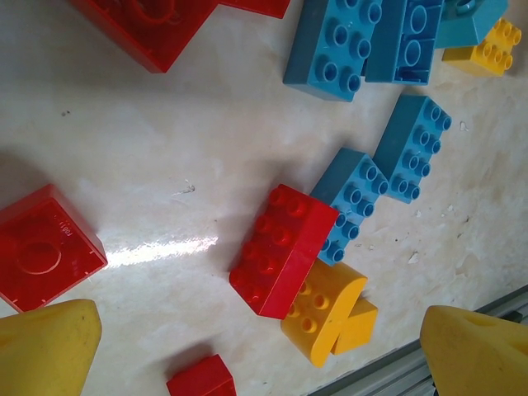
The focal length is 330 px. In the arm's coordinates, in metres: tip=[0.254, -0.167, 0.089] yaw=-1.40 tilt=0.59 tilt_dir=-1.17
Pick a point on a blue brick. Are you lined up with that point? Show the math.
Blue brick: pixel (331, 49)
Going straight down, the gripper lands at: (173, 229)
Error right in the image ≈ 0.073 m
Error up in the image ≈ 0.081 m
Image right, in the arm's axes = (cos(yaw), sin(yaw)) = (cos(-1.40), sin(-1.40)) = (0.170, -0.985)
Image up, in the arm's axes = (-sin(yaw), cos(yaw)) = (0.985, 0.170)
Move = error right * image right + error up * image up = 0.073 * (0.170, -0.985) + 0.081 * (0.985, 0.170) = (0.092, -0.058) m
New position = tip + move = (0.254, -0.167) + (0.092, -0.058) = (0.346, -0.225) m
Length of the move = sqrt(0.092^2 + (-0.058)^2) = 0.109 m
Lined up (within 0.02 m)? 0.109 >= 0.02, so no
